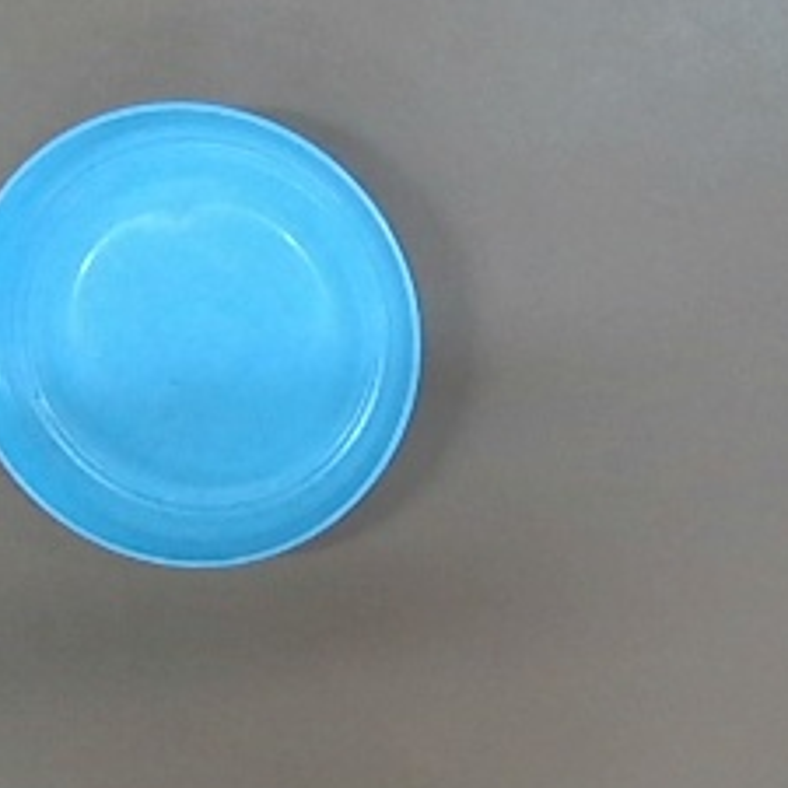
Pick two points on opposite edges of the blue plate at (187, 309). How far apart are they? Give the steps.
Actual size ≈ 19.8 cm
Edges: (189, 103), (189, 565)
Apparent size = 565 - 103 = 462 px
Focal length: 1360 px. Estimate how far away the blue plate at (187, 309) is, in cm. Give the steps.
Depth = focal length * actual size / apparent size = 1360 * 19.8 / 462 = 58.3 cm
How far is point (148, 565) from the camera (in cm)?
62.2
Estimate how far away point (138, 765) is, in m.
0.643
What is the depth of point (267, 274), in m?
0.588
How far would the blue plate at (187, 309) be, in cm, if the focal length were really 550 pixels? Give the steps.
Depth = focal length * actual size / apparent size = 550 * 19.8 / 462 = 23.6 cm
